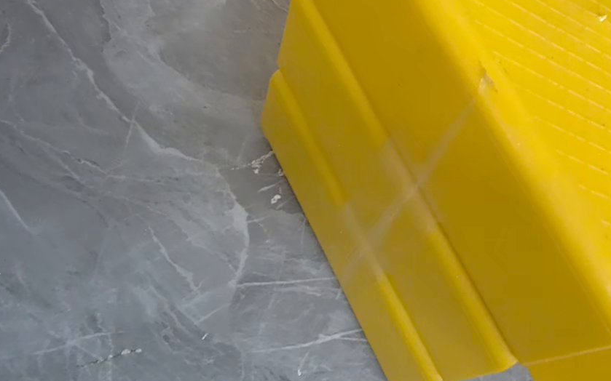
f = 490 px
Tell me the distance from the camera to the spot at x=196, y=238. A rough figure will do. 14 in
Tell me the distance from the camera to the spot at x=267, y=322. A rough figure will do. 14 in
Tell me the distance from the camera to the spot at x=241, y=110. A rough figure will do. 16 in
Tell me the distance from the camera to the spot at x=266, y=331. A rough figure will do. 13 in
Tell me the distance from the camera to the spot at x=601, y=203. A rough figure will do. 6 in
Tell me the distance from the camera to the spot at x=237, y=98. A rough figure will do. 16 in
